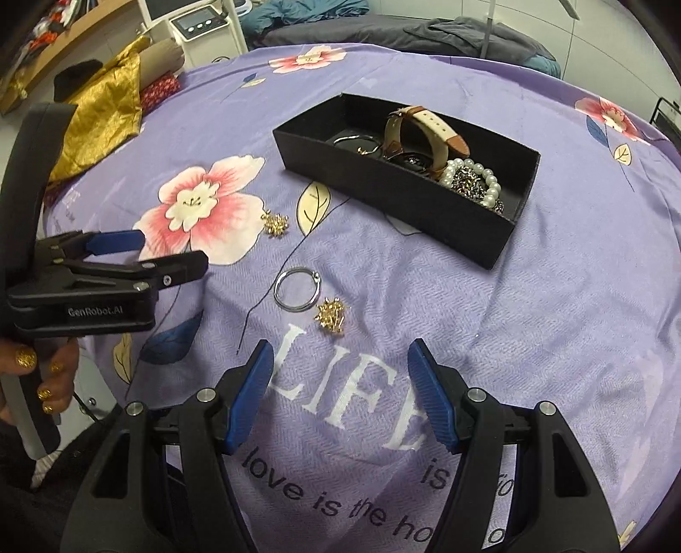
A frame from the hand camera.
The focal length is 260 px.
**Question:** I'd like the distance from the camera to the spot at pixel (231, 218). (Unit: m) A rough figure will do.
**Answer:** 0.20 m

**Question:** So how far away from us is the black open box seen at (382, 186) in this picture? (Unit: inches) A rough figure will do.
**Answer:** 6 in

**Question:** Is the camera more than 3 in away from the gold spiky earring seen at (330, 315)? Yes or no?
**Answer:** Yes

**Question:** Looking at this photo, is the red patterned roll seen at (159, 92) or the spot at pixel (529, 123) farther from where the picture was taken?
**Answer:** The red patterned roll seen at (159, 92)

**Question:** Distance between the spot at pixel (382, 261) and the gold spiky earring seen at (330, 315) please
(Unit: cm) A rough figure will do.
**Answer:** 5 cm

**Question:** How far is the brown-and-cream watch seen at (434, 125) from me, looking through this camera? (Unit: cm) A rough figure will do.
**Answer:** 14 cm

